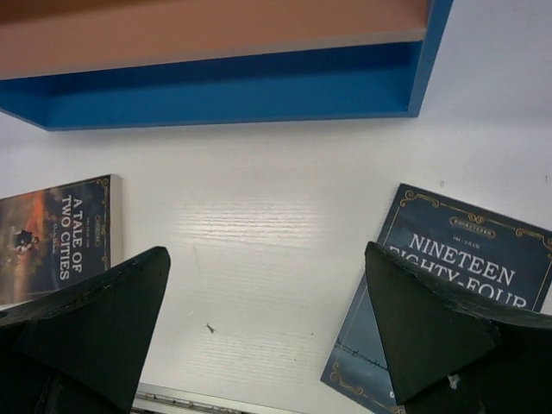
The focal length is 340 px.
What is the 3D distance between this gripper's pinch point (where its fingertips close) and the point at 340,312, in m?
0.225

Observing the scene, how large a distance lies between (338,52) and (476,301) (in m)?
0.360

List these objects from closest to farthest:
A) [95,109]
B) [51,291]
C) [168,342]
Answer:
[168,342], [51,291], [95,109]

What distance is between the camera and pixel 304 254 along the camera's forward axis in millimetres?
365

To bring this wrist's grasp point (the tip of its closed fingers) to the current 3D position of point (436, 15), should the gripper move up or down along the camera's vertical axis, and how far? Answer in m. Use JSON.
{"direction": "up", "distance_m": 0.141}

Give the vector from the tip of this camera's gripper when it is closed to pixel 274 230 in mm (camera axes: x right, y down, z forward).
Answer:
(2, 4, 229)

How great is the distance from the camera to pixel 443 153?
34.3 centimetres

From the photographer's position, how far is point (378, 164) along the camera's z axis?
36.0 centimetres

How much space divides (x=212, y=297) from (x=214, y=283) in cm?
1.5

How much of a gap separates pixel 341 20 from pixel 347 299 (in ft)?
0.824

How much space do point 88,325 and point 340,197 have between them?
0.304 m

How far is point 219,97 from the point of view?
0.414 meters

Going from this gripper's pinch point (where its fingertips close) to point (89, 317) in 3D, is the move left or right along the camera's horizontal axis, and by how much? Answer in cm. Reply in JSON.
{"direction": "left", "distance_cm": 4.4}

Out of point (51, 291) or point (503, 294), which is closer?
point (503, 294)

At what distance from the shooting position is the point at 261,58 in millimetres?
406

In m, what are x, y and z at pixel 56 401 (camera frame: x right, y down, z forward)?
(-0.050, 0.043, 0.076)

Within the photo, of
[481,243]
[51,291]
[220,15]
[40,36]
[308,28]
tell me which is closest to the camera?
[308,28]

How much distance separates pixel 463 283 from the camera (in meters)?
0.299

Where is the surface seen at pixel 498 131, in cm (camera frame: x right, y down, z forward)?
(21.9, -7.7, 33.3)

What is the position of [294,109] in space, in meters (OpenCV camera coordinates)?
(0.019, -0.114, 0.385)

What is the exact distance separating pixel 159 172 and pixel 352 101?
24.8cm

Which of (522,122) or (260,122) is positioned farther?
(260,122)

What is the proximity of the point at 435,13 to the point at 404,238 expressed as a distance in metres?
0.189

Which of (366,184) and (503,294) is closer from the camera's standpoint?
(503,294)

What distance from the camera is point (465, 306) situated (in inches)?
3.06

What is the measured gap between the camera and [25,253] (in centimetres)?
43.9

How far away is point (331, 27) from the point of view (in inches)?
9.62
